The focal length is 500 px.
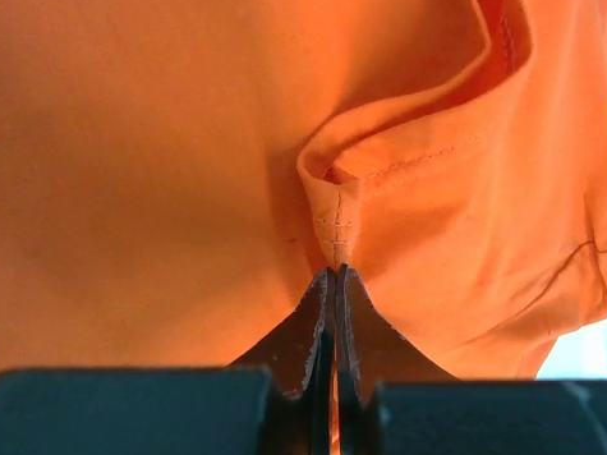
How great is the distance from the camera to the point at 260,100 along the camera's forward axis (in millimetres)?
141

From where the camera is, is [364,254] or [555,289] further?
[555,289]

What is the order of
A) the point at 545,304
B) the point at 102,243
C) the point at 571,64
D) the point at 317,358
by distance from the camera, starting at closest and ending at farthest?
the point at 317,358 < the point at 102,243 < the point at 571,64 < the point at 545,304

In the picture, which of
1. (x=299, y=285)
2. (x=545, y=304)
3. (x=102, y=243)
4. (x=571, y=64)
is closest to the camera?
(x=102, y=243)

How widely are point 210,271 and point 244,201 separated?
2.3cm

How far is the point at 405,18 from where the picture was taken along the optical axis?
0.16 metres

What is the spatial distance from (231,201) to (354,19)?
67 millimetres

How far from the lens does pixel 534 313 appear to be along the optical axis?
0.25m

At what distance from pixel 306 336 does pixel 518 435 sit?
6.5 centimetres

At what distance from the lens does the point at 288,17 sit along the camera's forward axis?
139mm

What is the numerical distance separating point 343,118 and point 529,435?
133 millimetres

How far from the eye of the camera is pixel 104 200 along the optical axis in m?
0.12

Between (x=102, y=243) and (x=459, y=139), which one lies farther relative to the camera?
(x=459, y=139)

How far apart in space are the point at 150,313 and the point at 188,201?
3.3 cm

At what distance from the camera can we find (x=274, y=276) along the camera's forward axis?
0.527ft

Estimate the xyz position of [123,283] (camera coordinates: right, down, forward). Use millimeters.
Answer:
(-47, 14, 134)

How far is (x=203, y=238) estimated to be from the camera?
0.468 ft

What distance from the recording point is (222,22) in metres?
0.13

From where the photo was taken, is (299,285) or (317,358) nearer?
(317,358)

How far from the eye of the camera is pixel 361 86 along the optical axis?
0.16 meters

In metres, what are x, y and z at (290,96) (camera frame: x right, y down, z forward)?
(-0.004, -0.038, 0.146)

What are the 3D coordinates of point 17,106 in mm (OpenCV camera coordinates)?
(-60, -26, 109)

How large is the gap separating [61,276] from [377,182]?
95 mm
